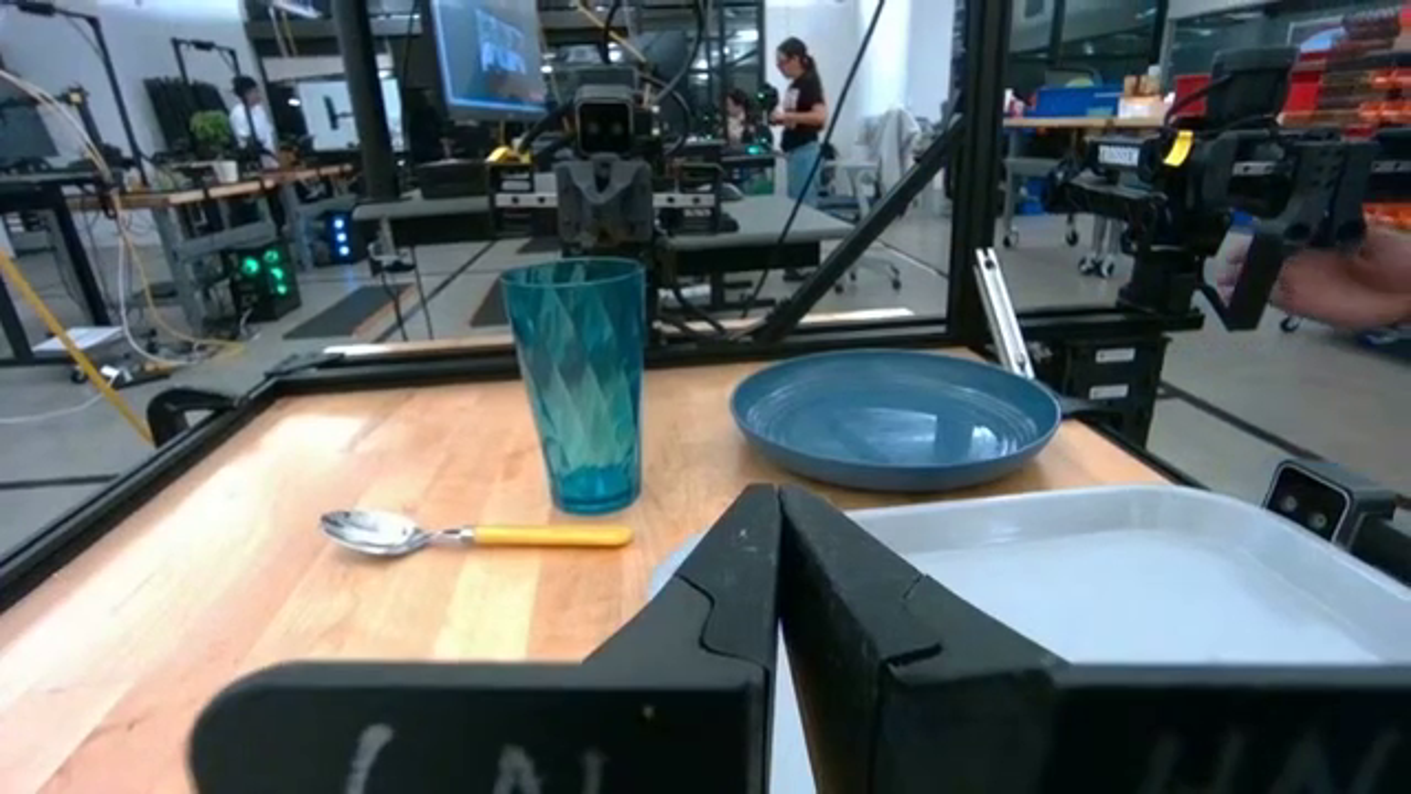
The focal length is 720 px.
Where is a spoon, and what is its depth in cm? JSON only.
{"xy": [380, 532], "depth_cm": 44.0}
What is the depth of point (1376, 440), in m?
2.24
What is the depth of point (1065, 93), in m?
4.61
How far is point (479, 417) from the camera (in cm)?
64.7
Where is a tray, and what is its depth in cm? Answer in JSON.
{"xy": [1143, 574], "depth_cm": 38.6}
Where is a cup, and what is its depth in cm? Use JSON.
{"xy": [576, 298], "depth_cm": 41.1}
